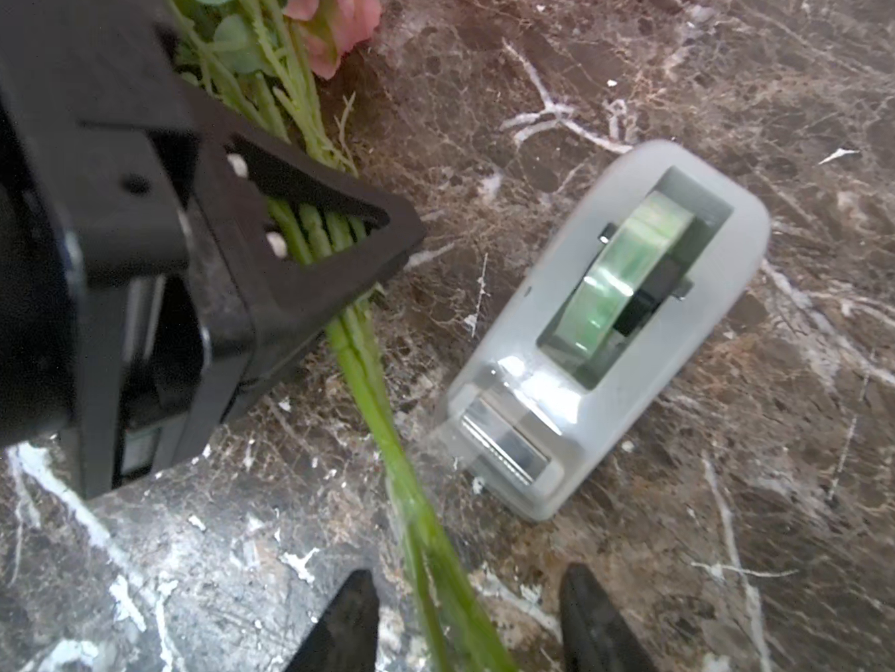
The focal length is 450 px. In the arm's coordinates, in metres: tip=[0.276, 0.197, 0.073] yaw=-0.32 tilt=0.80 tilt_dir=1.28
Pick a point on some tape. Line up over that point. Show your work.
Tape: at (625, 264)
Spot straight below the gripper: (471, 582)
Gap right in the picture: about 0.042 m
Gap up in the picture: about 0.074 m
Picture right, in the arm's axes = (cos(yaw), sin(yaw)) = (cos(-0.32), sin(-0.32)) = (0.949, -0.315)
Picture up, in the arm's axes = (-sin(yaw), cos(yaw)) = (0.315, 0.949)
Move = gap right * picture right + gap up * picture up = 0.042 * (0.949, -0.315) + 0.074 * (0.315, 0.949) = (0.063, 0.057) m
New position = tip + move = (0.276, 0.197) + (0.063, 0.057) = (0.339, 0.254) m
Length of the move = sqrt(0.063^2 + 0.057^2) = 0.085 m
Lined up to begin with (within 0.02 m)? 0.085 >= 0.02, so no
